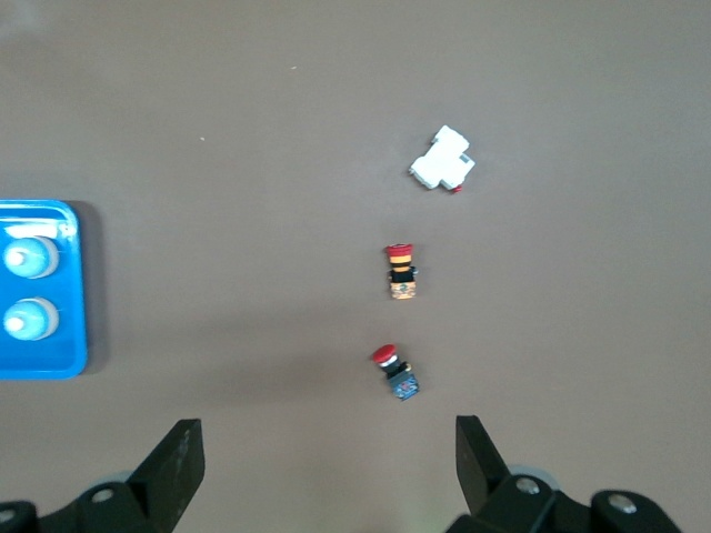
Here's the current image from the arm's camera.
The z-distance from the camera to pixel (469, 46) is 606 mm.
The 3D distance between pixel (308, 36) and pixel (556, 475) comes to 761 mm.
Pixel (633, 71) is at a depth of 606 mm.
